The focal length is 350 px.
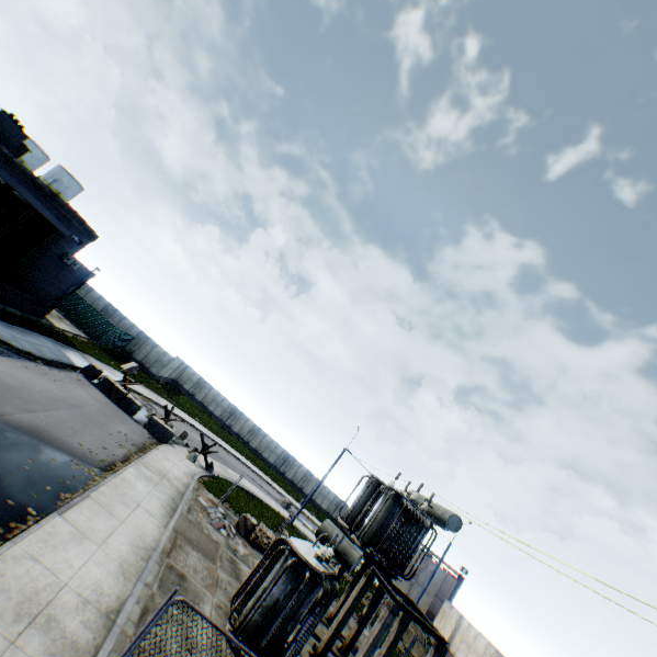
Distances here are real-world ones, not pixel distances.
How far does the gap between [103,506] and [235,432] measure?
4420 cm

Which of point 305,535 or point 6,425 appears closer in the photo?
point 6,425

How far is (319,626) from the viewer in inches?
617

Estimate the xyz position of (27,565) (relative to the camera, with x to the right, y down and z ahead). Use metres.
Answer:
(-6.14, 4.84, 7.12)

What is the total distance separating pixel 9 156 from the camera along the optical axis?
22113 mm

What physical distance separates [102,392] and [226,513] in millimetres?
11164

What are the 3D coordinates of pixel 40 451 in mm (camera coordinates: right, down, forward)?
(-9413, 4014, 11355)

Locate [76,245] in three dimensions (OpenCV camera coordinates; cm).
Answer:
(-1799, -590, 2478)

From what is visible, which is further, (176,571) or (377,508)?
(377,508)

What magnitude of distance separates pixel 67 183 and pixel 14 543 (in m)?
55.9

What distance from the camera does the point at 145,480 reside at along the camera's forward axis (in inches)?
591

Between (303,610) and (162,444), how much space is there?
1405cm

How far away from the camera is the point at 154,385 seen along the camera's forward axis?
37533 millimetres

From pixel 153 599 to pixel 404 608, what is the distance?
7.84 meters

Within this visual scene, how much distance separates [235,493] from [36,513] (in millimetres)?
16071

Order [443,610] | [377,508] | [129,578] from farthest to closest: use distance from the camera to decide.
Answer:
[443,610] > [377,508] > [129,578]

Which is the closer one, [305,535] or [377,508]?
[377,508]

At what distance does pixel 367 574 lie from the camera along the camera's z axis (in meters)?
13.6

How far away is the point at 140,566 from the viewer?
32.2 ft

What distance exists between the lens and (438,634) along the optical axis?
11790 mm

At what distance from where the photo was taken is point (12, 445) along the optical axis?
10.5 metres

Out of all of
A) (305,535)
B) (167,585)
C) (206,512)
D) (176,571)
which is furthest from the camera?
(305,535)

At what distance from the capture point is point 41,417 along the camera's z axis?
13369 mm
